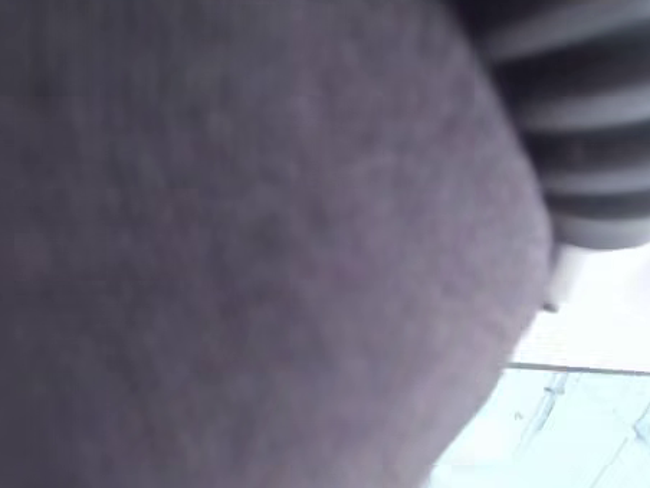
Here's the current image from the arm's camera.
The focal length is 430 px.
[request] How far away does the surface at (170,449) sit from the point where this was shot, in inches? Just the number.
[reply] 1.8
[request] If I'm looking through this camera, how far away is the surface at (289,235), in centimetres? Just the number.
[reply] 5.2
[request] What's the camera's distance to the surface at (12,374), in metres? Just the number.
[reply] 0.040
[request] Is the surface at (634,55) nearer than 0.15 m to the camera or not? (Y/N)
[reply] Y
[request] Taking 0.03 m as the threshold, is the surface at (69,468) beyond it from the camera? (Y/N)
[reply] Y
